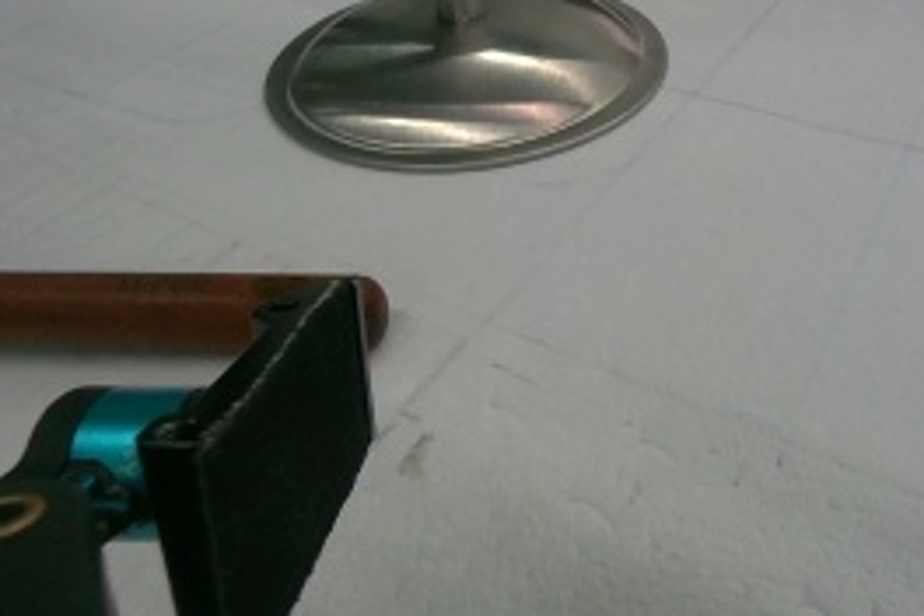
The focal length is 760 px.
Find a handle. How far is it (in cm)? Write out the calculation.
Position in the image: (159, 313)
Opposite edges: (111, 347), (112, 274)
Size in the image = √((112 − 111)² + (347 − 274)²) = 73 px
Physical size ≈ 1.7 cm
Distance = focal length × physical size ÷ size in the image = 760 × 1.7 ÷ 73 = 17.7 cm
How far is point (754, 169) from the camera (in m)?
0.227
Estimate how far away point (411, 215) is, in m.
0.216
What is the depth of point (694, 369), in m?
0.171
